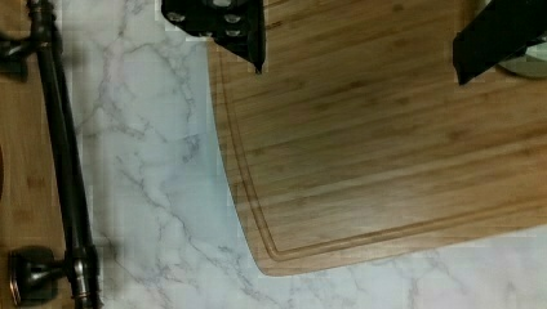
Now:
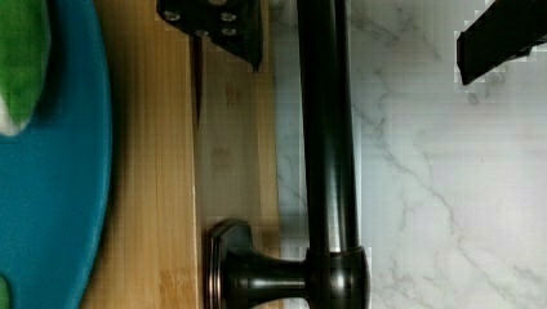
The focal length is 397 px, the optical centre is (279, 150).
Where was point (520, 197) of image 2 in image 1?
[215, 207]
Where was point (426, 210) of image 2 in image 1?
[171, 225]
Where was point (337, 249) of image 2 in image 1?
[76, 247]
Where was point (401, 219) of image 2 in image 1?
[159, 234]
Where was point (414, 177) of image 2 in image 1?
[162, 208]
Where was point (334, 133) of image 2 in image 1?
[72, 192]
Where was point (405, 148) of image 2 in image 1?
[156, 193]
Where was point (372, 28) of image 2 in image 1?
[130, 130]
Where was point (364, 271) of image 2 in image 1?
[93, 256]
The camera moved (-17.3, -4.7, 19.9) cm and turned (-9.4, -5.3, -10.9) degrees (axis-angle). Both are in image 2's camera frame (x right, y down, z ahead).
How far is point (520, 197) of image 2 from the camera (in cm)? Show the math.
Same point in image 1: (215, 207)
Lens distortion: small
With the camera's turn undone = (215, 207) rotated by (9.4, 5.3, 10.9) degrees = (249, 132)
Shift in x = 249 - 520 = -271 px
Pixels from centre = 249 - 279 = -30 px
Depth = (focal length * move right - pixels from centre * move ahead) / shift = (397 * (-17.3) - (-30) * 19.9) / (-271) = (-6868.1 - (-597)) / (-271) = -6271.1 / (-271) = 23.1 cm
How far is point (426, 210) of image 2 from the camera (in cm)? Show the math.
Same point in image 1: (171, 225)
Lens distortion: small
With the camera's turn undone = (171, 225) rotated by (9.4, 5.3, 10.9) degrees = (205, 141)
Shift in x = 205 - 426 = -221 px
Pixels from centre = 205 - 279 = -74 px
Depth = (focal length * move right - pixels from centre * move ahead) / shift = (397 * (-17.3) - (-74) * 19.9) / (-221) = (-6868.1 - (-1472.6)) / (-221) = -5395.5 / (-221) = 24.4 cm
